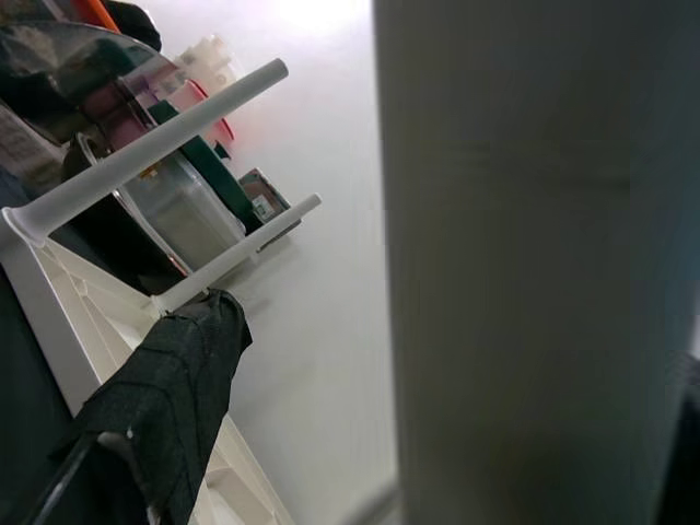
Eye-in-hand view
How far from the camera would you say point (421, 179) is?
0.057 m
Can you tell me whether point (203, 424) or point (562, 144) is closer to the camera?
point (562, 144)
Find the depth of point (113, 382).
0.066 m
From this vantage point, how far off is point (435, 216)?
0.058 m
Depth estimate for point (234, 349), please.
0.094 m
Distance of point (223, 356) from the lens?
0.087 m
